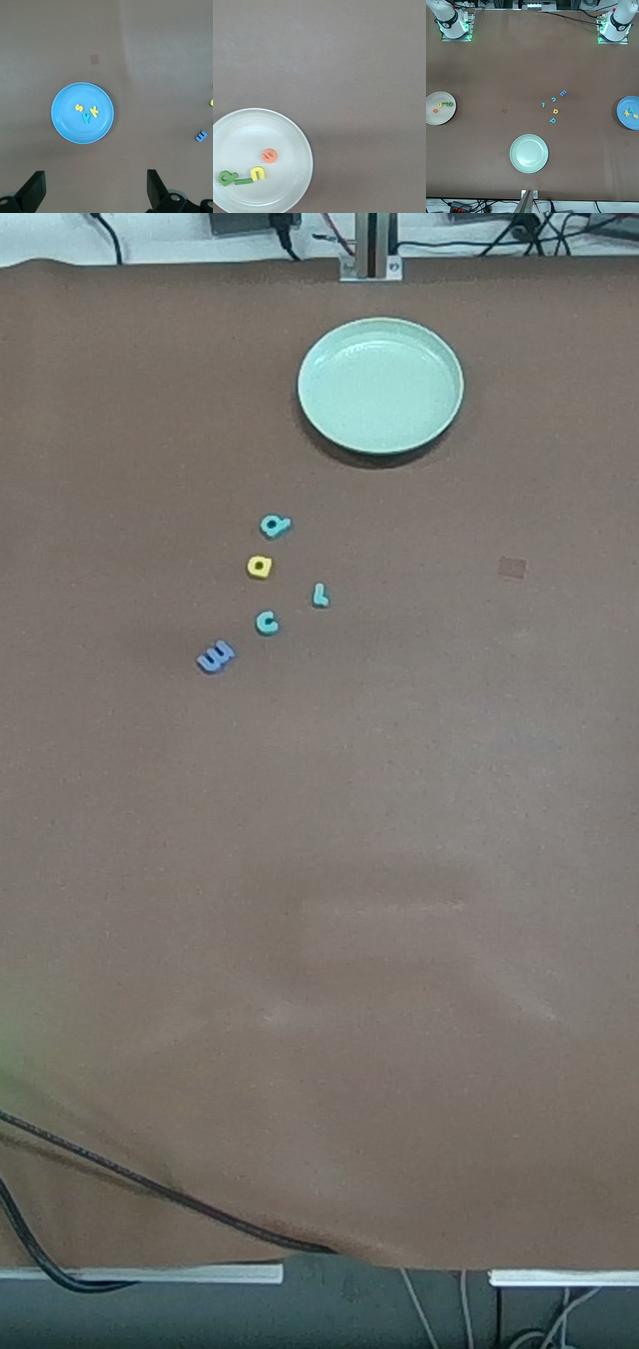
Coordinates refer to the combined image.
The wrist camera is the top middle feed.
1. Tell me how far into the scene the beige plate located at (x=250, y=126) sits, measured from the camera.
0.554 meters
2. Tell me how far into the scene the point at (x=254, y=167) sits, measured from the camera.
0.556 meters
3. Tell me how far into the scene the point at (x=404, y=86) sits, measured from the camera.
0.582 meters
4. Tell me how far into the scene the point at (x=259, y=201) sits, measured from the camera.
0.558 meters
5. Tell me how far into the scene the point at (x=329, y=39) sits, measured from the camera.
0.563 meters
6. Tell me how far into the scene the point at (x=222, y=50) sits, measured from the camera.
0.545 meters
